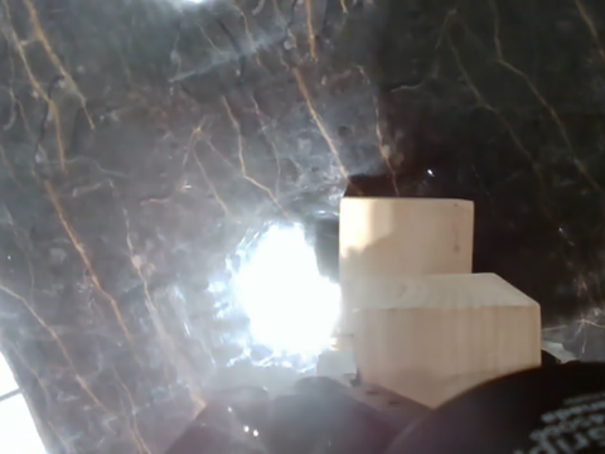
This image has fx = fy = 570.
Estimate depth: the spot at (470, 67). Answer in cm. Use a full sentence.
The distance from the camera to the spot at (470, 67) comes out to 29 cm.
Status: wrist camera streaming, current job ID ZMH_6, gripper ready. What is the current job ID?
ZMH_6
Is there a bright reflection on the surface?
Yes, a bright white light is reflected on it.
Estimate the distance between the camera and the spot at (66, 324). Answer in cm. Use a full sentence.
The picture puts the spot at (66, 324) at a depth of 32 cm.
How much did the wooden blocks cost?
The photo can't show that.
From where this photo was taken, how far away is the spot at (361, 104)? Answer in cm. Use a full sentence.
The camera is separated from the spot at (361, 104) by 30 cm.
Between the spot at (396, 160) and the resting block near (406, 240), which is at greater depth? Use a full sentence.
Of the pair the spot at (396, 160) and the resting block near (406, 240), the one farther out is the spot at (396, 160).
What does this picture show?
Pale wooden blocks sit on a dark, veined, shiny surface with a bright light reflected in it, and dark parts of a gripper show at the bottom edge.
